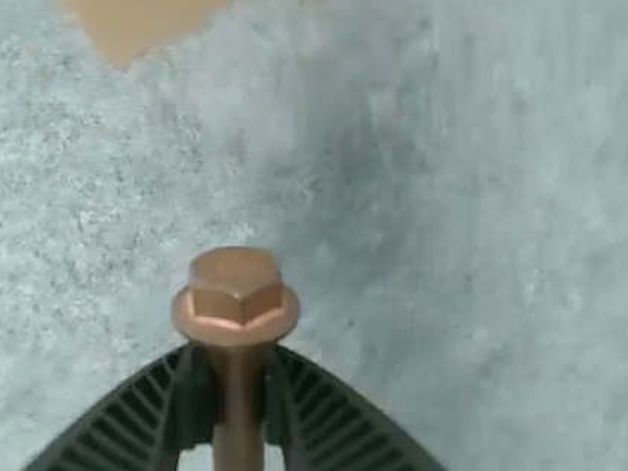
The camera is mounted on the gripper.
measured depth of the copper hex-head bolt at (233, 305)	11.7 centimeters
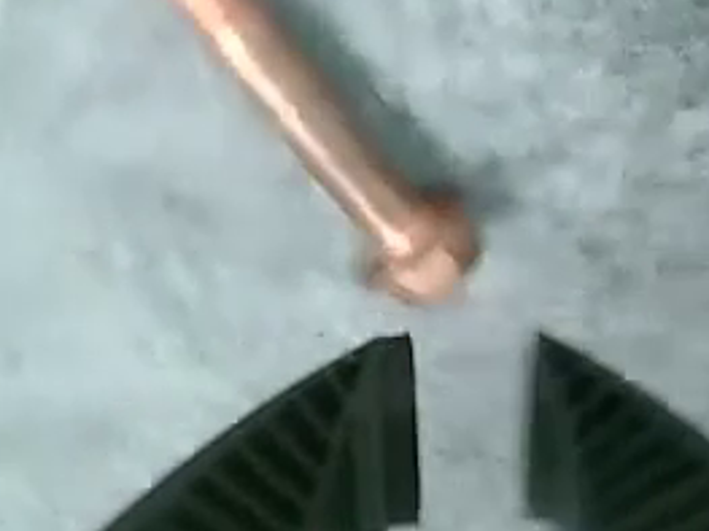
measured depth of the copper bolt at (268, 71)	16.9 centimeters
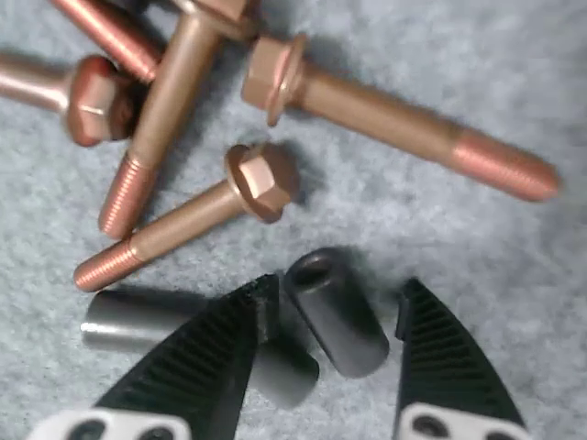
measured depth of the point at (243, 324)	10.6 centimeters
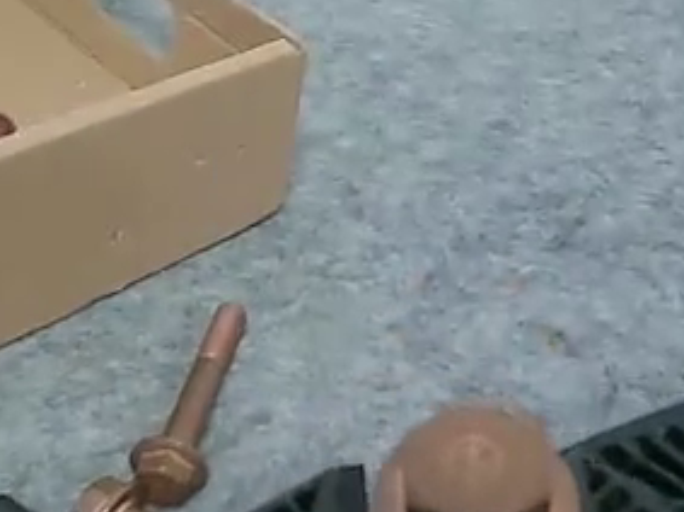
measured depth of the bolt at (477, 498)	10.8 centimeters
